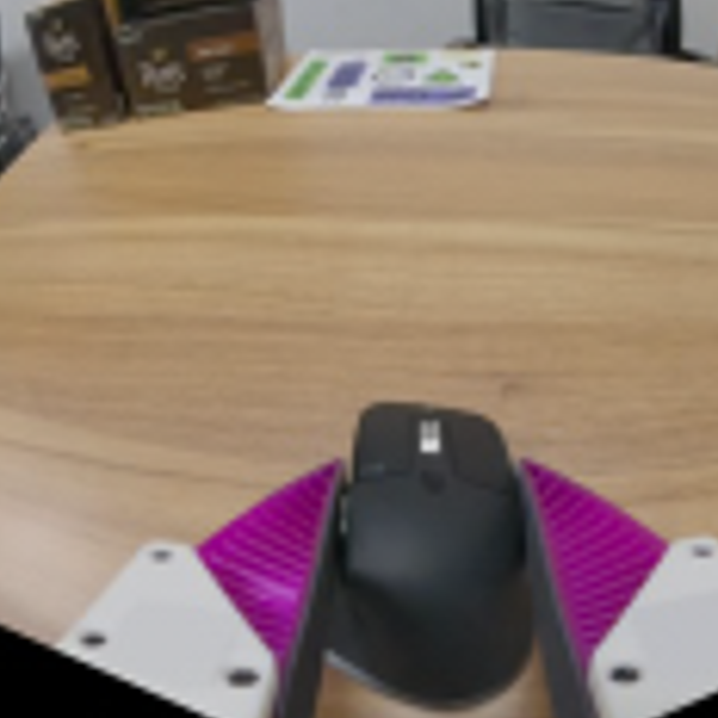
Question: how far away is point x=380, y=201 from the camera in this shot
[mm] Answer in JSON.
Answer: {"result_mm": 338}

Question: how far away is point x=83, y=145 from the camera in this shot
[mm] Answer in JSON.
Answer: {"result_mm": 463}

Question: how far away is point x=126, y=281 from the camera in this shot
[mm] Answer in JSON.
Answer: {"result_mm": 321}

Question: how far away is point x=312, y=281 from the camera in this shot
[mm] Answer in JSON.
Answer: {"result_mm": 299}

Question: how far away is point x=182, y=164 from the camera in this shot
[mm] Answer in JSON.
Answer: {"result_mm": 404}

